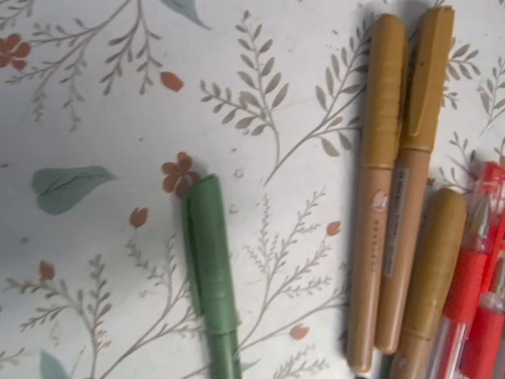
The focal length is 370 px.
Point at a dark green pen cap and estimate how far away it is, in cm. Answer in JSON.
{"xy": [204, 201], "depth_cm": 14.1}
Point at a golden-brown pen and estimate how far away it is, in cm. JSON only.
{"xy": [437, 23], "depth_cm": 14.5}
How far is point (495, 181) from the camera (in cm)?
15.5
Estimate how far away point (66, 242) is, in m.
0.148
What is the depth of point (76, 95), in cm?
14.8
